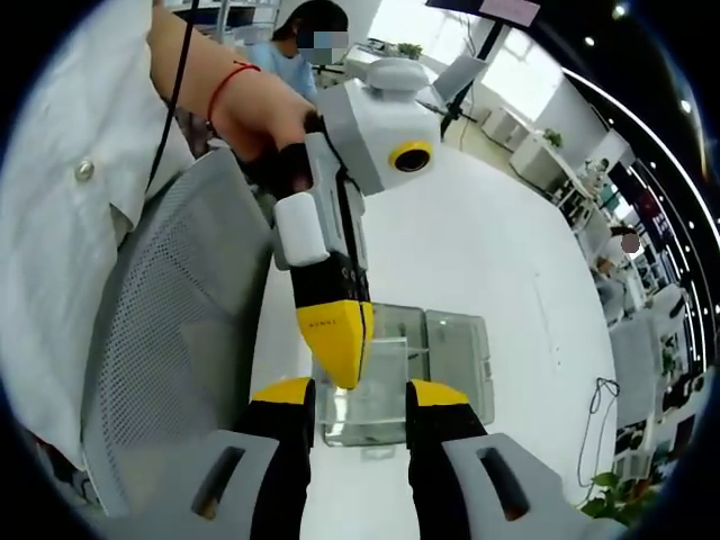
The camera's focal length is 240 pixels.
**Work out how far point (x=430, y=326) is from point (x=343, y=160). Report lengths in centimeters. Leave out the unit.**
23.8

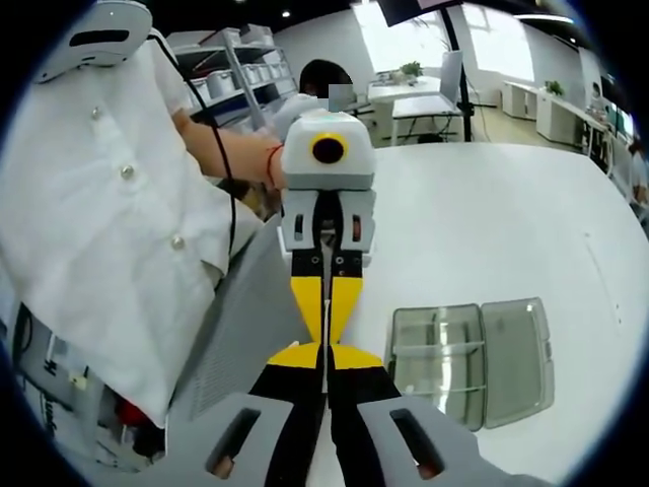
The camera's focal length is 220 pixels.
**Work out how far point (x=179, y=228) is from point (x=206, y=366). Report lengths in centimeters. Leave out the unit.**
15.1

